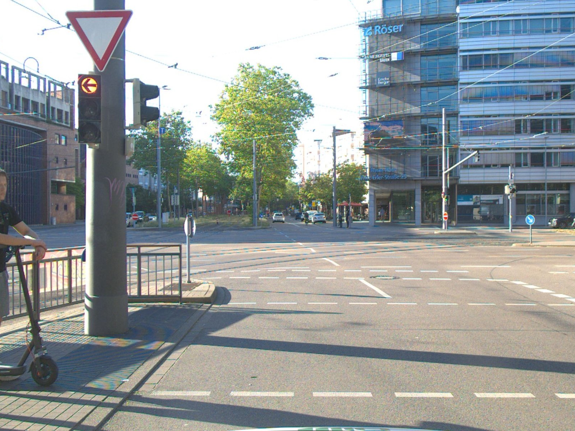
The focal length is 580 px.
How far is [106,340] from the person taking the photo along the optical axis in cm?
720

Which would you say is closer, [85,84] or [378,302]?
[85,84]

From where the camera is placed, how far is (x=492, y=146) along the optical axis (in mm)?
58926

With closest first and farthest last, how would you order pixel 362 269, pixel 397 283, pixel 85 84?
pixel 85 84, pixel 397 283, pixel 362 269

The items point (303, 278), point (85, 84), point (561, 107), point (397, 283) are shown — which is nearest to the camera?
point (85, 84)

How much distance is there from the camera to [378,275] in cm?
1463

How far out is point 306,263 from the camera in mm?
18011

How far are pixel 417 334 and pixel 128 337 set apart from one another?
12.0 feet

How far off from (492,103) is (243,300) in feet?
179

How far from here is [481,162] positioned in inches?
2336

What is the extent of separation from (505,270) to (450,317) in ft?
25.7

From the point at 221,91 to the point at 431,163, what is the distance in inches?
1160

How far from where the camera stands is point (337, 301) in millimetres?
10234

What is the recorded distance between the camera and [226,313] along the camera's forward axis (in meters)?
9.10

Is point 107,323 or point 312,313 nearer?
point 107,323

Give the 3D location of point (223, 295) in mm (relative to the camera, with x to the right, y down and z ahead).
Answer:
(-1239, 1470, 11341)

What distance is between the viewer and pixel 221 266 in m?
17.5

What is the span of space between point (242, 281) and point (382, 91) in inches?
2120

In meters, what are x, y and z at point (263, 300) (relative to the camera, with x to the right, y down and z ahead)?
(-0.43, 1.46, 10.48)

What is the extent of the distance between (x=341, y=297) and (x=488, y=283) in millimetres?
4182

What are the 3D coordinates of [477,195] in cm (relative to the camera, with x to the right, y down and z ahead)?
(2040, -200, 6152)

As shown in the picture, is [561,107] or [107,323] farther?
[561,107]

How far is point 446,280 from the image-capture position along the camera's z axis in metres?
13.5
